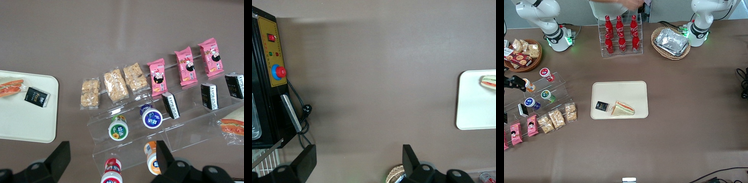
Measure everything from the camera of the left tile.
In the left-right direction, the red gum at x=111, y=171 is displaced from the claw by 0.9in left.
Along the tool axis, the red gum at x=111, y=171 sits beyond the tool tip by 7.8in.
